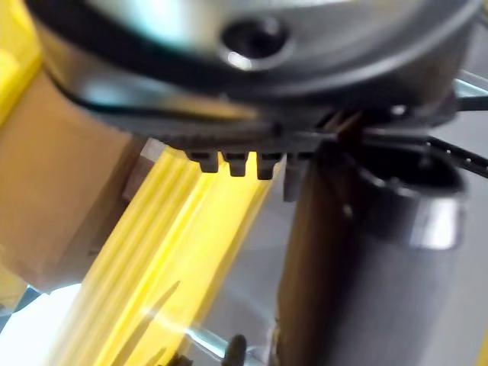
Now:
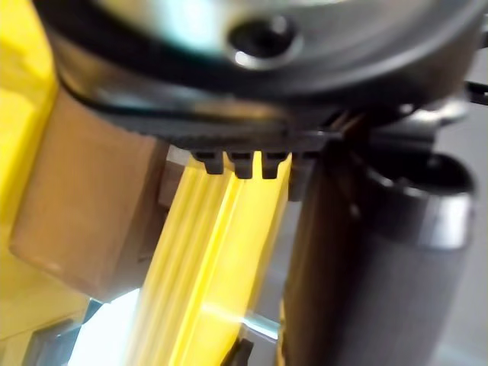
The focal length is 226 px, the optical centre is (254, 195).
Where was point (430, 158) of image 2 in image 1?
on the gripper
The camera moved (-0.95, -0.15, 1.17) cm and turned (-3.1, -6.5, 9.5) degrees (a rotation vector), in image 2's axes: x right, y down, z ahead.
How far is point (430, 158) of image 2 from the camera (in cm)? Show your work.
Match in image 1: it moves with the camera, so can't triangulate
Depth by eye: about 5.2 cm
